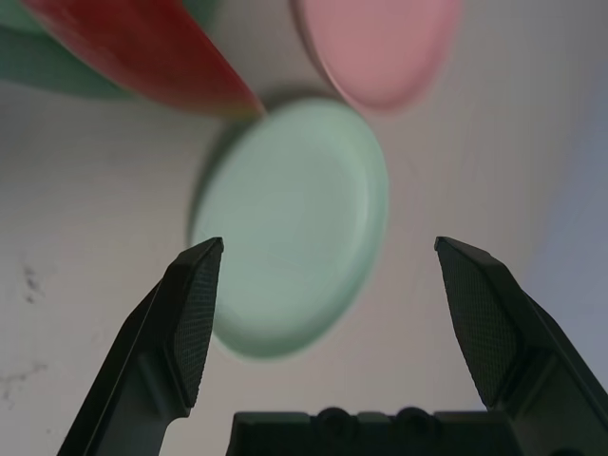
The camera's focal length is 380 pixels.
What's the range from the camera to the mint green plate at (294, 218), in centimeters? roughly 28.1 cm
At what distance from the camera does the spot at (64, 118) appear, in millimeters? roughly 173 mm
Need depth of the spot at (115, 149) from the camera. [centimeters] roughly 19.1 cm
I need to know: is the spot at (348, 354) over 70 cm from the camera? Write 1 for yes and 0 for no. 0
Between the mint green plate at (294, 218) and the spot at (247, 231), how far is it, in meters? roughly 0.041 m
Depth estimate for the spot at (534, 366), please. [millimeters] roughly 77 mm
